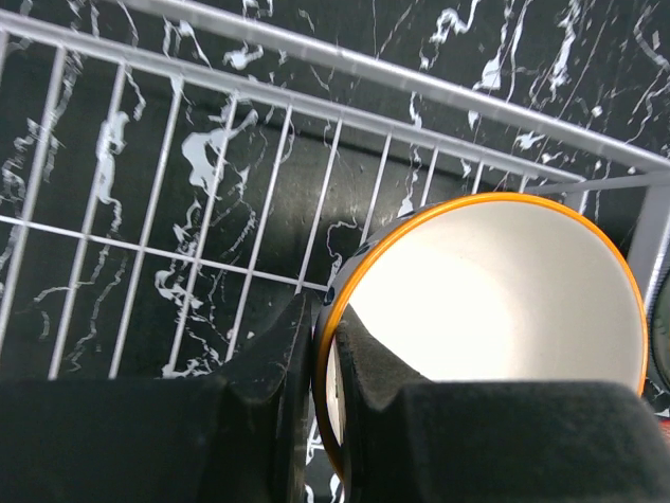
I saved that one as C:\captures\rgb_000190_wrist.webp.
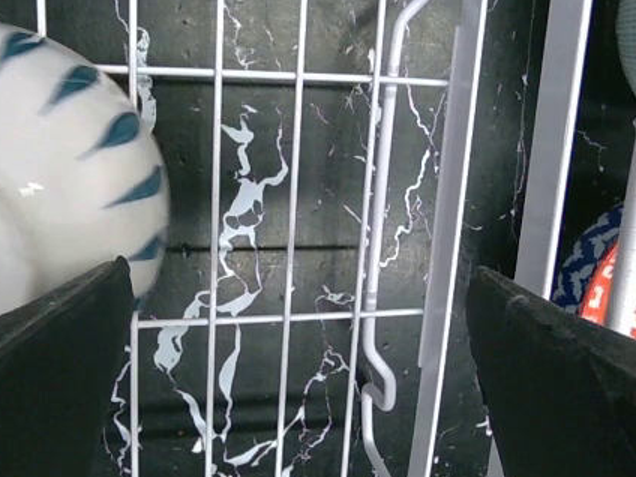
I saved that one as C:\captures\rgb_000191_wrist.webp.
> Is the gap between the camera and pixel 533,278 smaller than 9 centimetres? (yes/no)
no
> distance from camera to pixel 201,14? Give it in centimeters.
Around 21.6 centimetres.
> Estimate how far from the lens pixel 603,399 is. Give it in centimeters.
8.1 centimetres from the camera.
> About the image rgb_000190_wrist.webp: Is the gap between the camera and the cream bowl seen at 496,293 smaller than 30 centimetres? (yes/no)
yes
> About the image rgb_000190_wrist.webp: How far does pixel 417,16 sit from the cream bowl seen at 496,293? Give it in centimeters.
Looks like 18.9 centimetres.
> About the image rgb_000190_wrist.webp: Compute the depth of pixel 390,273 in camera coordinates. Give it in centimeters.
Close to 14.8 centimetres.
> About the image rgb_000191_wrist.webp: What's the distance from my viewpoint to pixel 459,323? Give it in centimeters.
About 27.8 centimetres from the camera.
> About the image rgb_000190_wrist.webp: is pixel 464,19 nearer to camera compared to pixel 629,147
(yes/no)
no
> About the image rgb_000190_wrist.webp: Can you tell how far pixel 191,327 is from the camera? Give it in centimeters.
24.7 centimetres, roughly.
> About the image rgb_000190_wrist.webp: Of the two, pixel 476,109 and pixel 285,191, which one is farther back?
Pixel 285,191, by depth.
